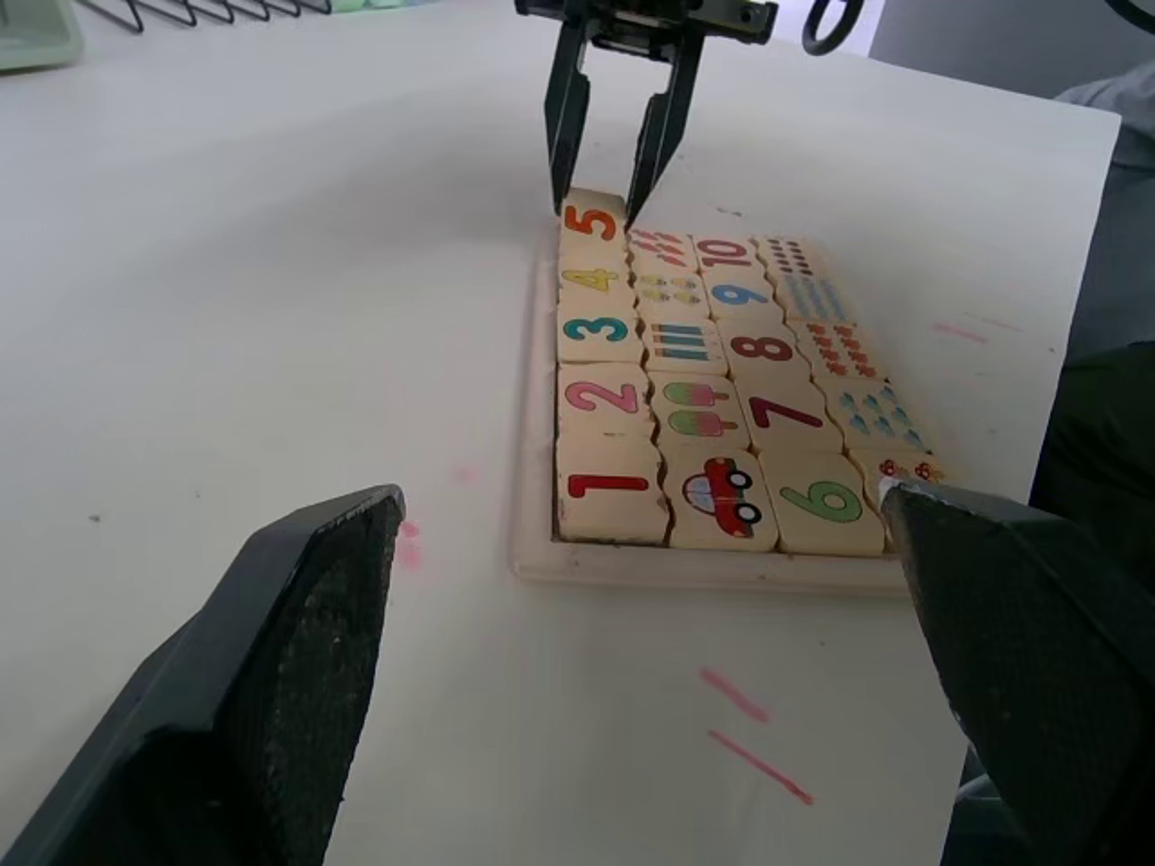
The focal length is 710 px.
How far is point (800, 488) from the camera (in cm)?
19.0
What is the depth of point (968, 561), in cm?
8.0
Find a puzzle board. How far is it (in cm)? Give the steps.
Pixel: (715, 423)
Endpoints: (527, 382), (918, 413)
Size in pixels = √((918 − 527)² + (413 − 382)²) = 392 px
Physical size ≈ 12.4 cm
Depth = focal length × physical size / size in pixels = 710 × 12.4 / 392 = 22.5 cm
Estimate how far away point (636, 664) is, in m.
0.151
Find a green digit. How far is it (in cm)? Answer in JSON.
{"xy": [816, 500], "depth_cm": 18.7}
